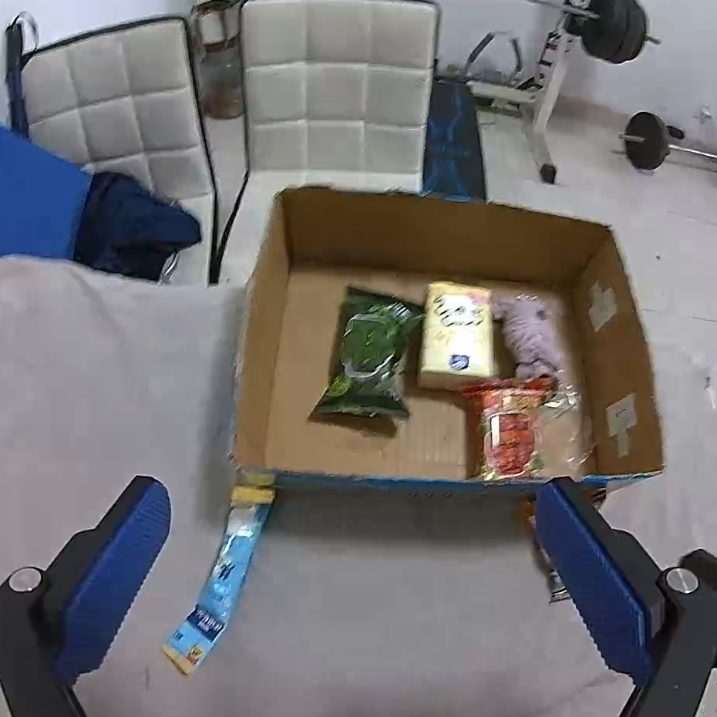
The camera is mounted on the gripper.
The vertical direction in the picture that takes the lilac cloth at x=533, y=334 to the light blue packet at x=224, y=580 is down.
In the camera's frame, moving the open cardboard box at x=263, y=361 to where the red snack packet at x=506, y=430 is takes 20.2cm to the right, 5.9cm down and 0.1cm back.
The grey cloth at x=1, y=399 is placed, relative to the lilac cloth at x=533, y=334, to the left in this shot.
